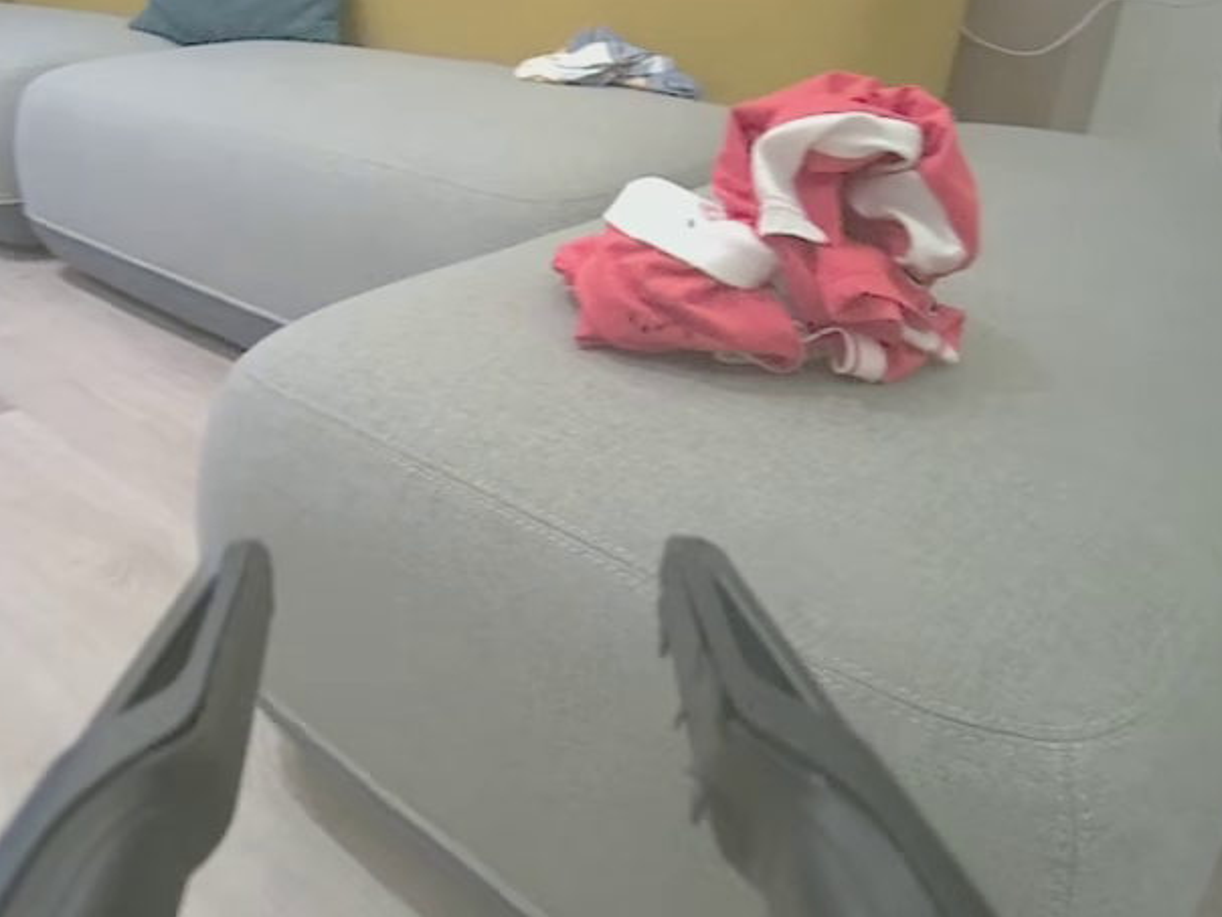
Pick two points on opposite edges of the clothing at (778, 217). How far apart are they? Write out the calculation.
Physical size ≈ 18.8 cm
Edge pixels: (615, 198), (979, 241)
Size in the image = √((979 - 615)² + (241 - 198)²) = 367 px
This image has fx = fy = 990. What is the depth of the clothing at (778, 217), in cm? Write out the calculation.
Distance from the camera = focal length · physical size / size in the image = 990 · 18.8 / 367 = 50.7 cm
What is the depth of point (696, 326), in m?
0.503
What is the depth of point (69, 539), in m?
1.020
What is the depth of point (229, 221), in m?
1.274
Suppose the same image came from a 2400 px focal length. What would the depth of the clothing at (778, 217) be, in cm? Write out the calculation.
Distance from the camera = focal length · physical size / size in the image = 2400 · 18.8 / 367 = 122.9 cm
